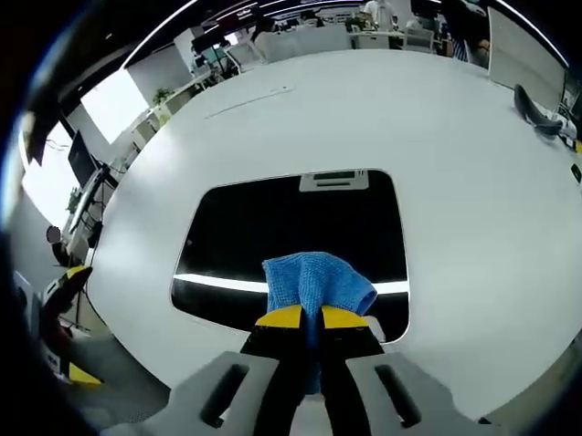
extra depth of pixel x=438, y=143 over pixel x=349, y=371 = 14 cm
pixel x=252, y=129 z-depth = 32 cm
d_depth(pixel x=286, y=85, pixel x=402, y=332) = 33 cm
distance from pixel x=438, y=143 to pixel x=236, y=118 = 40 cm
